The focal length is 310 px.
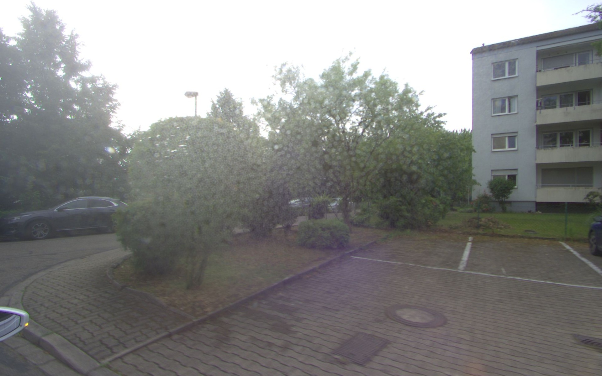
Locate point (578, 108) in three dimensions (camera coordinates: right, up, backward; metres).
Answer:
(19.44, 5.75, -21.58)

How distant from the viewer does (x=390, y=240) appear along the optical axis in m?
10.4

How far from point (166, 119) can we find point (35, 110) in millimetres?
16653

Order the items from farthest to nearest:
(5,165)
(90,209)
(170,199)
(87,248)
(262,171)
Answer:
(5,165)
(90,209)
(87,248)
(262,171)
(170,199)

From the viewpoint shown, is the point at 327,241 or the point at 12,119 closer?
the point at 327,241

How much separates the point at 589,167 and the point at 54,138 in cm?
3413

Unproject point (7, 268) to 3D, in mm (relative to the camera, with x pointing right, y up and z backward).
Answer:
(-6201, -1514, -6500)

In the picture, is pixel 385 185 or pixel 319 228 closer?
pixel 319 228

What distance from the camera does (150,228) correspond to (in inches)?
206

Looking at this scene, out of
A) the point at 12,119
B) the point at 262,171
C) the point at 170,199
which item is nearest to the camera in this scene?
the point at 170,199

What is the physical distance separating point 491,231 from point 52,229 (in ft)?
52.2

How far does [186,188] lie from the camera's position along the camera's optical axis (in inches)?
162

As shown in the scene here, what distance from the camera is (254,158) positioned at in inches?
175

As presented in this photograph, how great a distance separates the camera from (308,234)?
8.37m

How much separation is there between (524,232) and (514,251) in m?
3.21

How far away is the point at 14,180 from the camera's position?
48.8 feet

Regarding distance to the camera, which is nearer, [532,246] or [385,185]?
[532,246]

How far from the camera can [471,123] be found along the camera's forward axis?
25.4 metres

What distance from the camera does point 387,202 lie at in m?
12.0

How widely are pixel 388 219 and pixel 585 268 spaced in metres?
6.59

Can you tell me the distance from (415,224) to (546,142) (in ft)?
77.7

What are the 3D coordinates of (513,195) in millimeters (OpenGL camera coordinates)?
(16477, -131, -23874)

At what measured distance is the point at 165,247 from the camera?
549cm
